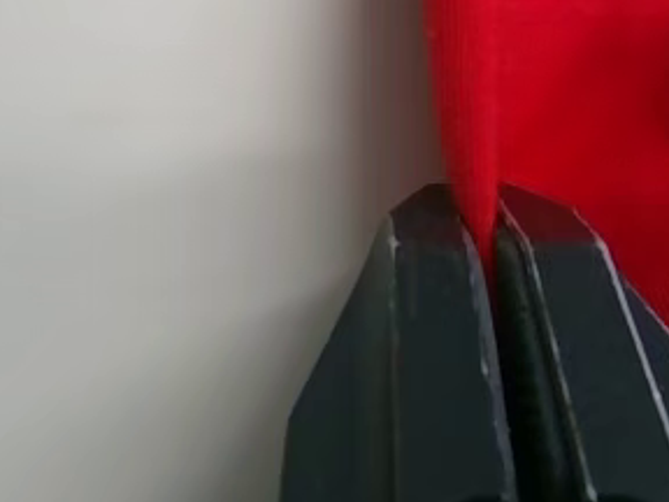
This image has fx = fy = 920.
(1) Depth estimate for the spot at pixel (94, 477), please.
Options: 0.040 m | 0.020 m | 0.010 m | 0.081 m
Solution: 0.081 m
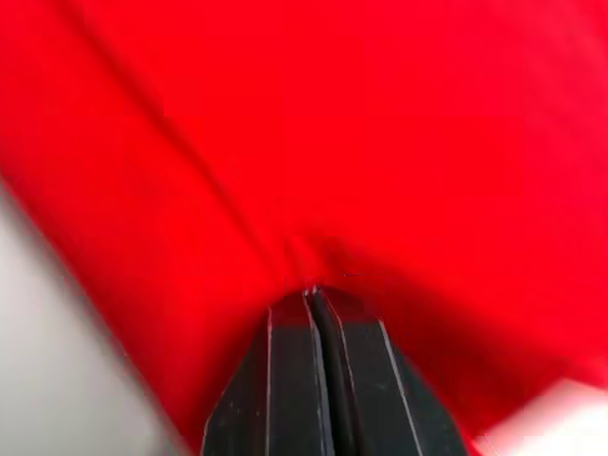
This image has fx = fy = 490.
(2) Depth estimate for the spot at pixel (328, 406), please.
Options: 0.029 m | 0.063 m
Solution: 0.063 m
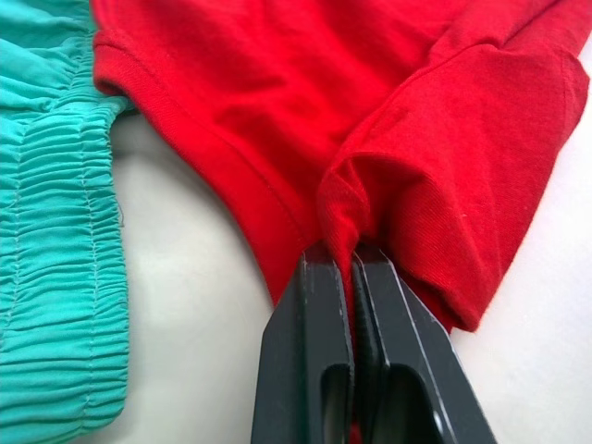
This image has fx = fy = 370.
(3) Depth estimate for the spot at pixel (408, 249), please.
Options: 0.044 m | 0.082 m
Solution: 0.082 m
